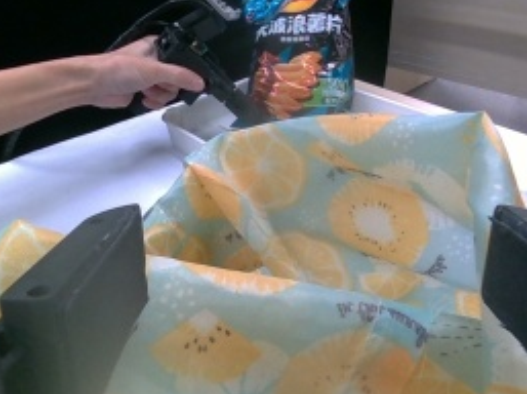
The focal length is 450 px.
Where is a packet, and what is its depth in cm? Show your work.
Position in the image: (298, 13)
Edges: (253, 51), (351, 44)
Size in pixels = sqrt((351 - 253)^2 + (51 - 44)^2) = 98 px
True size ≈ 11.8 cm
Distance from the camera = focal length * true size / size in pixels = 450 * 11.8 / 98 = 54.2 cm
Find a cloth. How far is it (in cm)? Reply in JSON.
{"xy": [318, 339], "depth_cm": 13.2}
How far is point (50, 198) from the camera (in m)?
0.497
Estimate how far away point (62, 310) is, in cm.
6.4
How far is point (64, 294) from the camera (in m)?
0.066
